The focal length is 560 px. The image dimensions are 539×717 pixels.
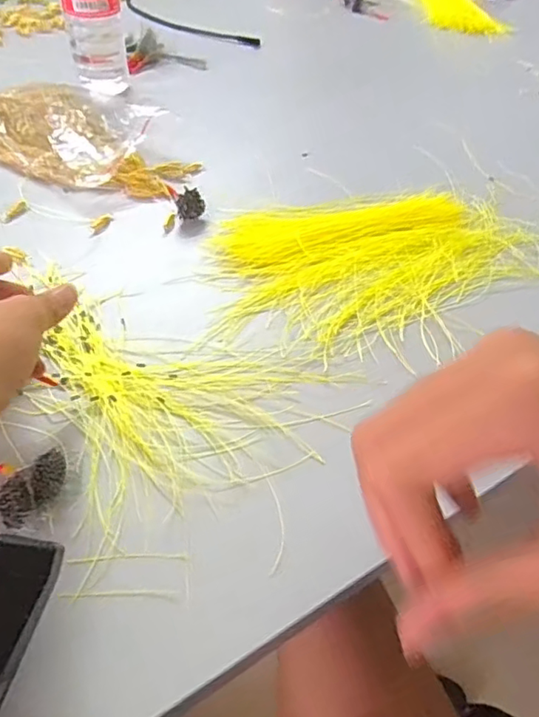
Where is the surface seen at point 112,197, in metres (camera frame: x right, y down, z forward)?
(-0.144, -0.148, 0.520)

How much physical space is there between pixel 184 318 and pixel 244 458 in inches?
5.15

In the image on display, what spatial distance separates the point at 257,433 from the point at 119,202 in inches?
11.07

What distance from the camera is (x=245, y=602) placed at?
28.4cm

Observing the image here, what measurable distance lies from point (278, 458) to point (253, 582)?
0.245 ft

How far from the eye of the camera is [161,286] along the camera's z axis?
44.4 centimetres

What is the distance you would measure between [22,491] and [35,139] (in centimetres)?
41.3

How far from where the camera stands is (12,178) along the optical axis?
526 mm

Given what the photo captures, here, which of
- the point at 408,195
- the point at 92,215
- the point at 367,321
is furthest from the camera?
the point at 408,195

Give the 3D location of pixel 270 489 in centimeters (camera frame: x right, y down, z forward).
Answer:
(0.1, 7.5, 32.6)

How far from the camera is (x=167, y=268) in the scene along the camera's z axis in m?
0.46

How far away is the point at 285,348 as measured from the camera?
0.41 meters

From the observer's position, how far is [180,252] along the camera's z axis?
18.78 inches

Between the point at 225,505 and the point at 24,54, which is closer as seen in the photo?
the point at 225,505

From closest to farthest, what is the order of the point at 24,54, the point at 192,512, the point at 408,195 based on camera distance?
the point at 192,512, the point at 408,195, the point at 24,54

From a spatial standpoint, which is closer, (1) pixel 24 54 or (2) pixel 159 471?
(2) pixel 159 471

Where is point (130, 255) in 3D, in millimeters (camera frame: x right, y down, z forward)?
(-116, -86, 472)

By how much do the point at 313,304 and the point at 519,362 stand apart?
28.1 cm

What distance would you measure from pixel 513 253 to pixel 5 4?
80.7 cm

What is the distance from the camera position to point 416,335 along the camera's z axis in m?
0.43

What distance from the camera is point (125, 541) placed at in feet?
0.97

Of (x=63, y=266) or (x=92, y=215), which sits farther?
(x=92, y=215)

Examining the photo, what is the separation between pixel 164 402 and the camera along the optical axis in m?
0.36
